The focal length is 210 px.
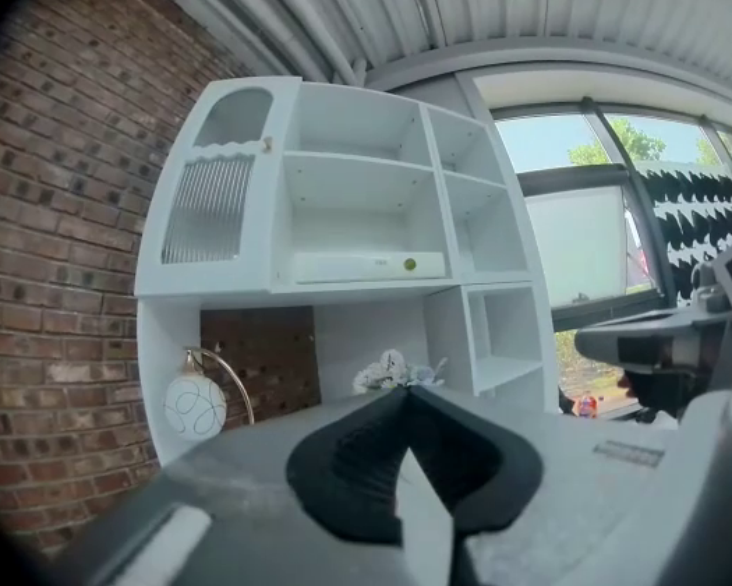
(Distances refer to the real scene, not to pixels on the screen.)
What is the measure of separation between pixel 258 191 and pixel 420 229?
0.430m

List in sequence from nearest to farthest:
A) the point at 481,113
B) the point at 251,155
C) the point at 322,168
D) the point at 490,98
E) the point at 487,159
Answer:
the point at 251,155, the point at 322,168, the point at 487,159, the point at 481,113, the point at 490,98

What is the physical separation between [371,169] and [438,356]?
0.533 m

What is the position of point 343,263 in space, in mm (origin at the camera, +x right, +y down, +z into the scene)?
(-43, -57, 399)

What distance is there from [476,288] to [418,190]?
33.4cm

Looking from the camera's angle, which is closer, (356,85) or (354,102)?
(354,102)

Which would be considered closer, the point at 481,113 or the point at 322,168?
the point at 322,168

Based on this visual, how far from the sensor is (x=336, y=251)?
642 mm

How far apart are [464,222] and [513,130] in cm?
102.6

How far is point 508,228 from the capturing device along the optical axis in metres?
0.550

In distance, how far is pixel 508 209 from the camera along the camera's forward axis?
538mm

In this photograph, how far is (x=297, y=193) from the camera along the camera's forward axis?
1.822 feet

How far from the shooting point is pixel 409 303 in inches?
36.70

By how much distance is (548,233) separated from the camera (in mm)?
877

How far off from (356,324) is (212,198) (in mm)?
800

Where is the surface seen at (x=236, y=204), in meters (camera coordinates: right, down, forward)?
(-0.257, -0.166, 0.363)

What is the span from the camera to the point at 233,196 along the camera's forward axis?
36.5 centimetres

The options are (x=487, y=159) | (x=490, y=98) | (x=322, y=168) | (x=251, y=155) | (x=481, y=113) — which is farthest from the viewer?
(x=490, y=98)

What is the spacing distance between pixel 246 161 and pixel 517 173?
4.240 feet

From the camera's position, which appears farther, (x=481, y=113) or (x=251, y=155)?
(x=481, y=113)

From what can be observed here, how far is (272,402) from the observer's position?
0.805 metres

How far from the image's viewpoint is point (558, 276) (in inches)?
33.54

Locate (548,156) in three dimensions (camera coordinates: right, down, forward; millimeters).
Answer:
(1123, -853, 854)
